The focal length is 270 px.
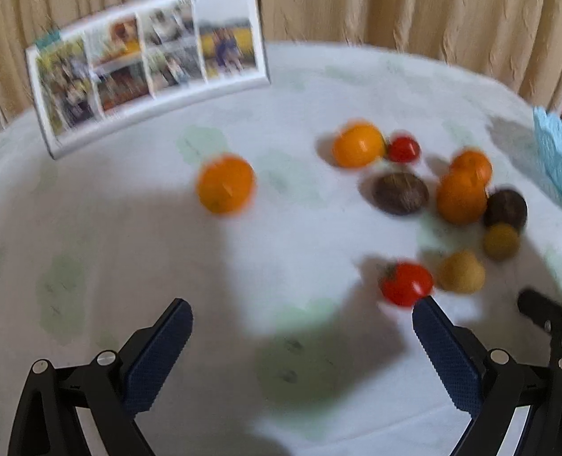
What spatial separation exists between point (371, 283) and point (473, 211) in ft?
0.297

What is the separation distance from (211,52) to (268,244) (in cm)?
25.2

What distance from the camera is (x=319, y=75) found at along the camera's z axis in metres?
0.332

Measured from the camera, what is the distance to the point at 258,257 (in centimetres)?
15.5

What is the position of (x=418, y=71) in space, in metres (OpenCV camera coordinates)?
(0.234, -0.273, 0.376)

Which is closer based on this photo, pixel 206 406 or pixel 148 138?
pixel 206 406

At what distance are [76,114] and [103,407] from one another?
312 millimetres

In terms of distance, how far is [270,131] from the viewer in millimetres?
237

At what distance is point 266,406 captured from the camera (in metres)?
0.104

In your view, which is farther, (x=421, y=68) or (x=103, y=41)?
(x=421, y=68)

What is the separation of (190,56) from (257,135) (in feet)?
0.475

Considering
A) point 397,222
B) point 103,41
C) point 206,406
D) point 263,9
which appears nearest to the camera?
point 206,406

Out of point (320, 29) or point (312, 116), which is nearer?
point (312, 116)

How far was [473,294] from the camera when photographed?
0.134 meters

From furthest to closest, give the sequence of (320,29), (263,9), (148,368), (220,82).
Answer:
1. (320,29)
2. (263,9)
3. (220,82)
4. (148,368)

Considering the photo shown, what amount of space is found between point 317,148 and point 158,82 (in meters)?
0.201

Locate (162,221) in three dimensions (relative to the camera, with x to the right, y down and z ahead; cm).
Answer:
(-8.0, -0.4, 17.2)

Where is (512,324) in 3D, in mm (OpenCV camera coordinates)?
(143, 62, 118)

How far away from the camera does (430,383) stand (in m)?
0.105

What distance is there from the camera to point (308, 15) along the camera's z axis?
0.497 meters

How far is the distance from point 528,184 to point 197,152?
1.102 feet

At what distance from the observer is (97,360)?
6.3cm

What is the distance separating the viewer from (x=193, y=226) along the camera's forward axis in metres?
0.169
